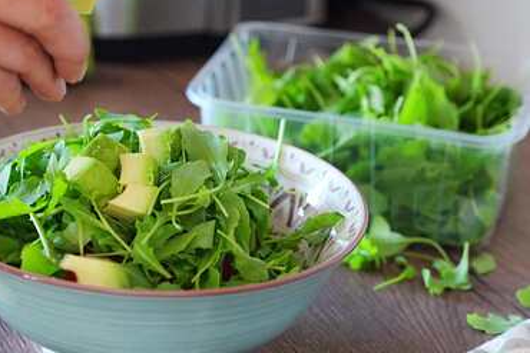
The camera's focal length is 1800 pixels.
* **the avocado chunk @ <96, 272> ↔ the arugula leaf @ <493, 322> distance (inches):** 9
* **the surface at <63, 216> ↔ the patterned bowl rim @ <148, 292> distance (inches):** 3
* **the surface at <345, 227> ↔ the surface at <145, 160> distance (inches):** 4
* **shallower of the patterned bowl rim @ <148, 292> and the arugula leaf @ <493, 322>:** patterned bowl rim
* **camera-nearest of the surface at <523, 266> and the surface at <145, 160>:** surface at <145, 160>
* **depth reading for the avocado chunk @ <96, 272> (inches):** 33
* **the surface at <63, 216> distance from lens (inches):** 34
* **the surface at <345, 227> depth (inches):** 35
